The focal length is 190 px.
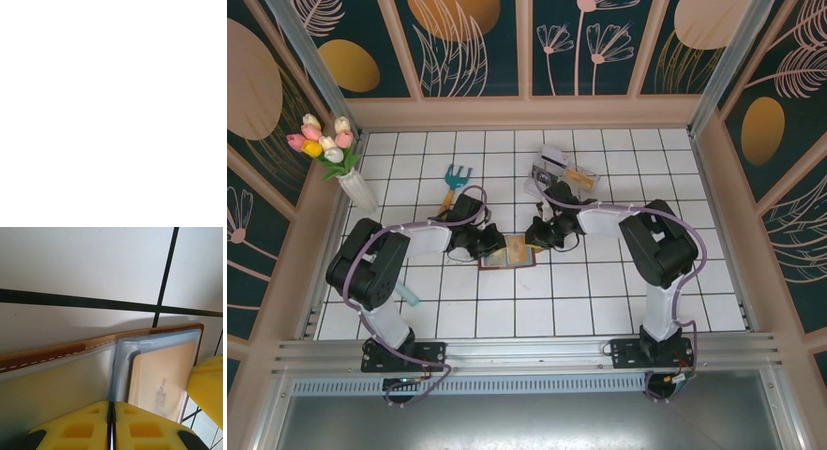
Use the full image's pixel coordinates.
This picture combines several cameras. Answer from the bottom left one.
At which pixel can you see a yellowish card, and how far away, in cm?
(160, 373), 10.5 cm

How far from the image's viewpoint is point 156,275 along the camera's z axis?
94 mm

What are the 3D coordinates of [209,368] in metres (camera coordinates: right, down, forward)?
(0.066, 0.020, 0.127)

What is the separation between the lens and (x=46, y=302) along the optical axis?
0.064m

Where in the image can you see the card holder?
[29,361]

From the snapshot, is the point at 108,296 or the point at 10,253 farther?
the point at 108,296

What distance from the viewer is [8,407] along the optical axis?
6.6 cm

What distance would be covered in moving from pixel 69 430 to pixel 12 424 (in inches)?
0.83

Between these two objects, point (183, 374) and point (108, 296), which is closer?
point (108, 296)

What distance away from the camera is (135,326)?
0.314 feet

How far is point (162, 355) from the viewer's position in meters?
0.100

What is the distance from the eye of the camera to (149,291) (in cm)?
9.4

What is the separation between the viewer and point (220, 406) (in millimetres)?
109

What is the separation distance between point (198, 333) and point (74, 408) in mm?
92

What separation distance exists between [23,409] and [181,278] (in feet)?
0.333

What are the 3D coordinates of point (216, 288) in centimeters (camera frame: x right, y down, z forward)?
(7.6, -3.6, 13.8)

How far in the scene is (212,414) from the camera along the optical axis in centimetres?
11.3

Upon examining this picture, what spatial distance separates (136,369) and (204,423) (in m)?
0.185

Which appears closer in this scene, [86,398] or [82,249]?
[82,249]
